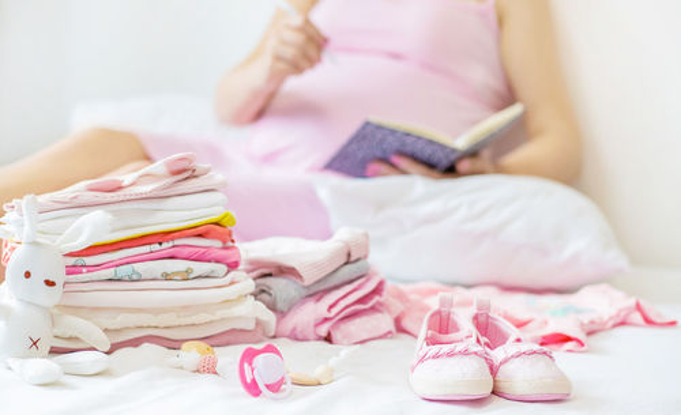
The span of the open book at [418, 143] along its longest direction is 0.3 m.
